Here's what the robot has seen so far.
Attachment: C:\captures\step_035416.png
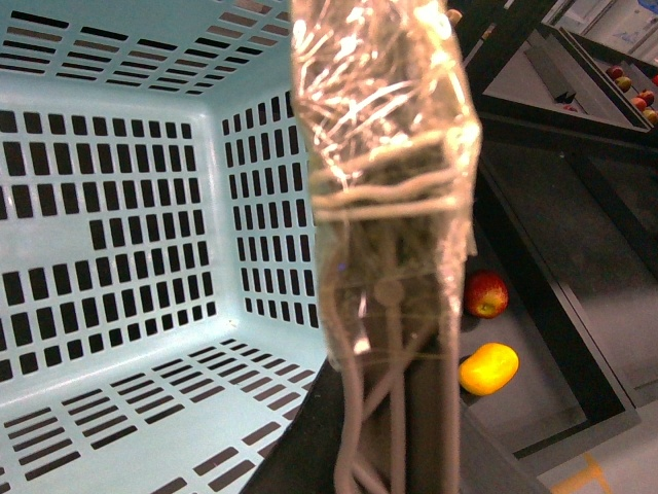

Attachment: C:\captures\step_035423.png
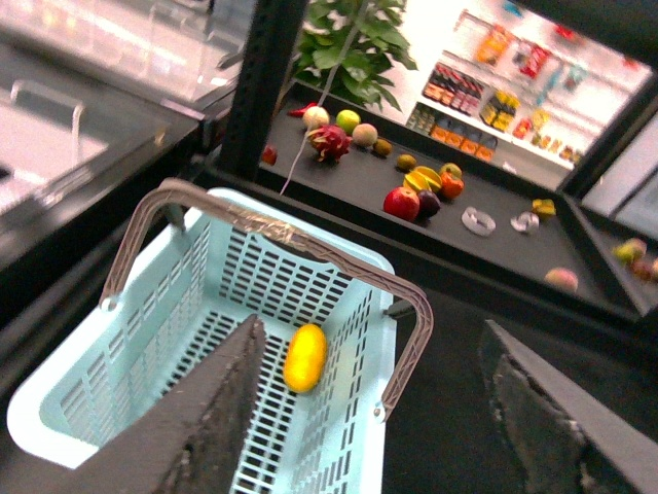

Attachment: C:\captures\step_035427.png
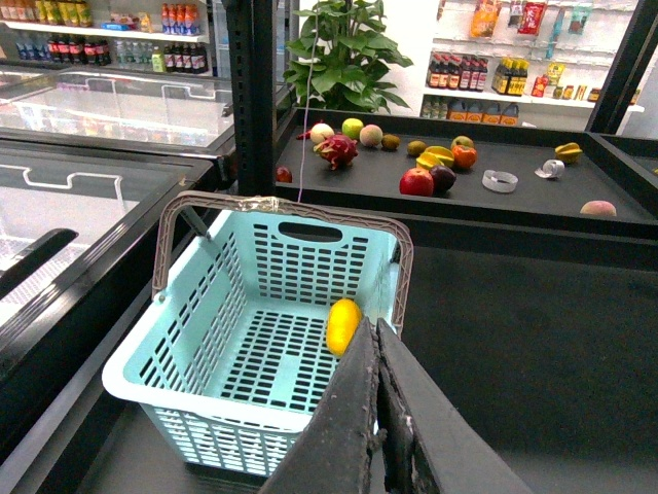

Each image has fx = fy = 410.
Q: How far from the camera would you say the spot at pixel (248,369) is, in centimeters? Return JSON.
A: {"result_cm": 64.9}
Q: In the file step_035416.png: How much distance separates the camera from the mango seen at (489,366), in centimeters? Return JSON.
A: {"result_cm": 63.1}
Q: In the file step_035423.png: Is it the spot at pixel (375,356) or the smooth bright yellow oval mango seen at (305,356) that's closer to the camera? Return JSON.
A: {"result": "spot at pixel (375,356)"}
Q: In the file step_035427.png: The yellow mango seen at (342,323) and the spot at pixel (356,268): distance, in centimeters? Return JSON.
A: {"result_cm": 10.3}
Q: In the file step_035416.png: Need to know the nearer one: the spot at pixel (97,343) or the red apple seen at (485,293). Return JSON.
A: {"result": "spot at pixel (97,343)"}
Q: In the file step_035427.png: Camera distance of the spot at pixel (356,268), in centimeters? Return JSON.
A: {"result_cm": 71.0}
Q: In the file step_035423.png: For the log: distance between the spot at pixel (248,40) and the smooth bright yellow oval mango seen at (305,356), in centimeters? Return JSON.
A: {"result_cm": 54.5}
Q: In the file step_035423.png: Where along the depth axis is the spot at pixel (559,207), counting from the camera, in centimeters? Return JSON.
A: {"result_cm": 164.8}
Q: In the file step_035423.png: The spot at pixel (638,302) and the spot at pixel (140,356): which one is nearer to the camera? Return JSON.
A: {"result": "spot at pixel (140,356)"}
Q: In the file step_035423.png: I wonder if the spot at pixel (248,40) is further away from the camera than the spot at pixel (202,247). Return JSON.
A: {"result": true}
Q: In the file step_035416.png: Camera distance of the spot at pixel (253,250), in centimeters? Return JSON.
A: {"result_cm": 34.4}
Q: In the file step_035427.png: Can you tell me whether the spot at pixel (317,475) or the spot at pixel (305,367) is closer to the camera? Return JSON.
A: {"result": "spot at pixel (317,475)"}
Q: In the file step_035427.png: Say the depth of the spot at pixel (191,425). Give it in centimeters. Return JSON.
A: {"result_cm": 41.8}
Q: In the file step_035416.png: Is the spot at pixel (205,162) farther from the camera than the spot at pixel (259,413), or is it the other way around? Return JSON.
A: {"result": "spot at pixel (205,162)"}
